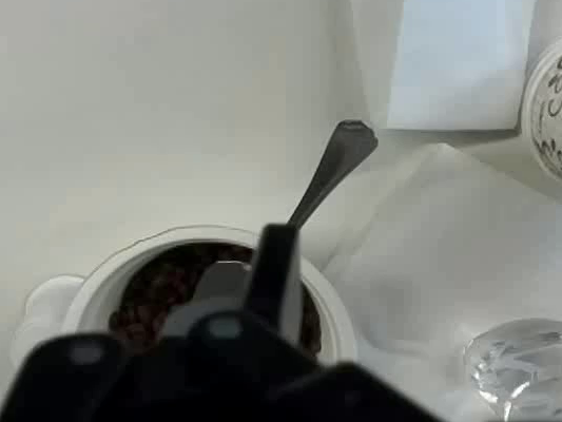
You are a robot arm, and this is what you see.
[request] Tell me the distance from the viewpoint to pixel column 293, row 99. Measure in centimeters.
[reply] 42 cm or so.
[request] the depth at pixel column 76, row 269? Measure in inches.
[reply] Estimated at 18 in.
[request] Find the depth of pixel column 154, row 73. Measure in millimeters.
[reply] Looks like 422 mm.
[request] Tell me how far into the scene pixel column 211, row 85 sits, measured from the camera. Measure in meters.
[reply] Approximately 0.42 m.
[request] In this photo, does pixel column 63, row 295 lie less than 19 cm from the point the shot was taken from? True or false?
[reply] false
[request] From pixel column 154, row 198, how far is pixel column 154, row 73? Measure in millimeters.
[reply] I get 71 mm.
